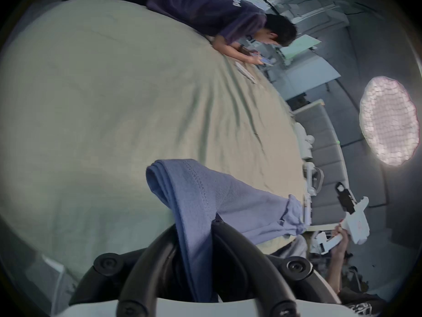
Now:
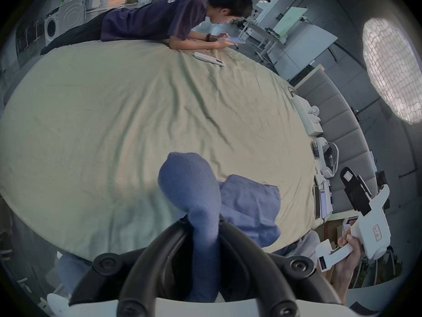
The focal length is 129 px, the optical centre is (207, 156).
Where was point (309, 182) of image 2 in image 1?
[302, 197]
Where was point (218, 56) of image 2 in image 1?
[249, 71]
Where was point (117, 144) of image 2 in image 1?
[196, 143]
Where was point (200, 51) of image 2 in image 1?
[237, 61]
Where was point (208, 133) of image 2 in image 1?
[257, 148]
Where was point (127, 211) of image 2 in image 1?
hidden
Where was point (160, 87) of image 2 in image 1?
[222, 91]
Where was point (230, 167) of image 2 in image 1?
[269, 179]
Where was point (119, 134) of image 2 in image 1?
[196, 132]
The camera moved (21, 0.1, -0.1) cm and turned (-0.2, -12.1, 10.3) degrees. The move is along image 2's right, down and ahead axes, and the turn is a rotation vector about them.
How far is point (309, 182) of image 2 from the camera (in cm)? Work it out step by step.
Same point in image 1: (302, 197)
Lens distortion: too large to triangulate
Depth ≈ 46.9 cm
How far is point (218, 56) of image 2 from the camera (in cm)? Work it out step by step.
Same point in image 1: (249, 71)
Lens distortion: too large to triangulate
Depth ≈ 55.0 cm
